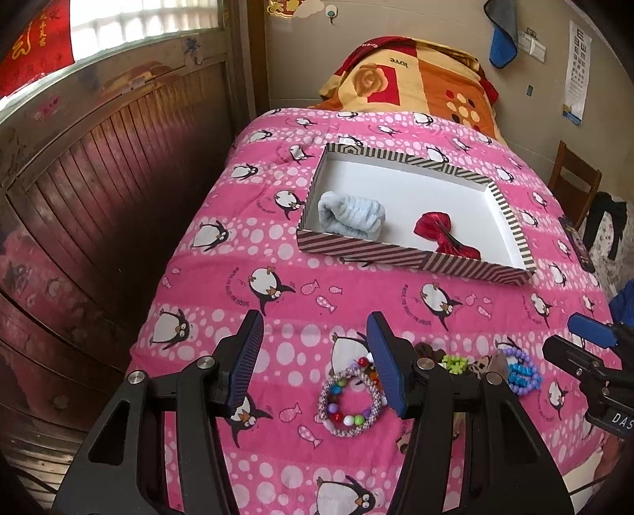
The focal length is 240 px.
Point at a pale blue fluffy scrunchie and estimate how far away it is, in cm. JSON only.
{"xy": [346, 215], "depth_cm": 27.8}
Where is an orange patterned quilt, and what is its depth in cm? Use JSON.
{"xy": [388, 74], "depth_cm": 51.9}
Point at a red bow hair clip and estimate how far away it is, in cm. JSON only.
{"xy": [434, 224], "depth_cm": 29.8}
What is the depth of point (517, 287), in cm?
25.6
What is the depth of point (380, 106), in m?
0.525
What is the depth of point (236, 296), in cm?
24.9
